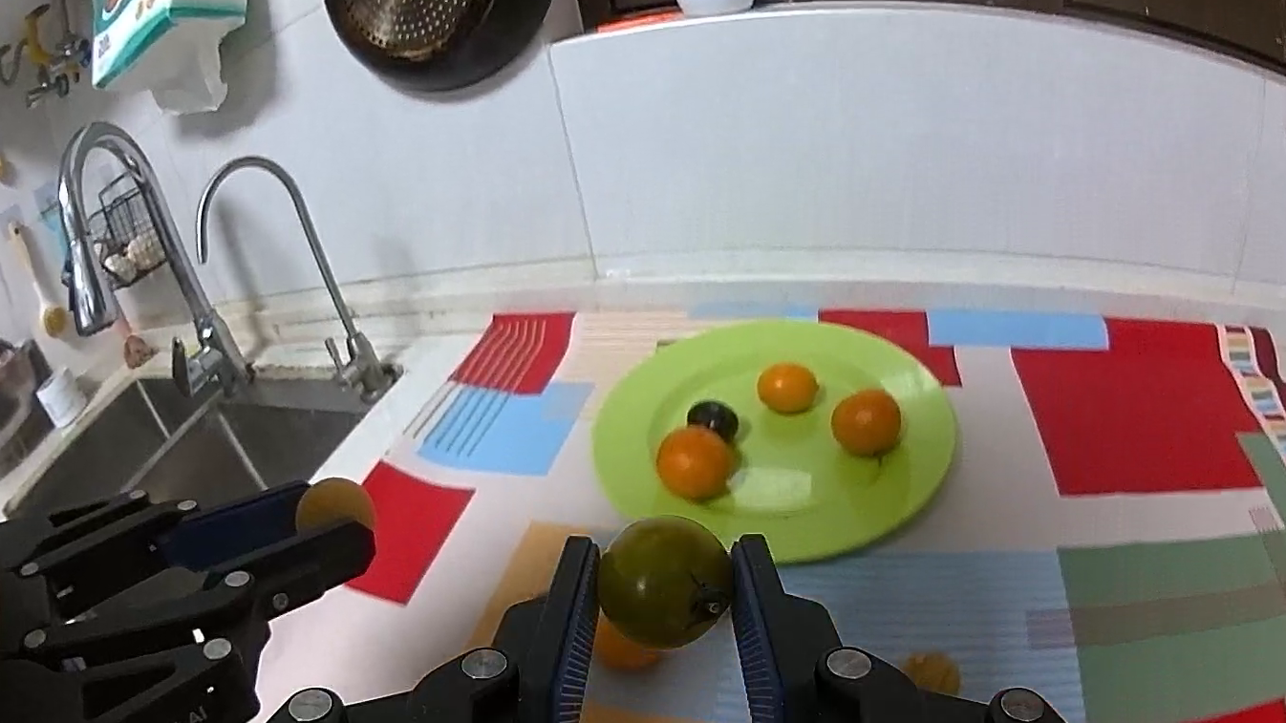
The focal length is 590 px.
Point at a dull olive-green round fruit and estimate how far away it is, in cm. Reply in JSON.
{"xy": [662, 593], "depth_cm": 10.6}
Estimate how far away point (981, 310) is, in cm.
40.4
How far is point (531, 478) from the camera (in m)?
0.361
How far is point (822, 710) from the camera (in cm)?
6.8
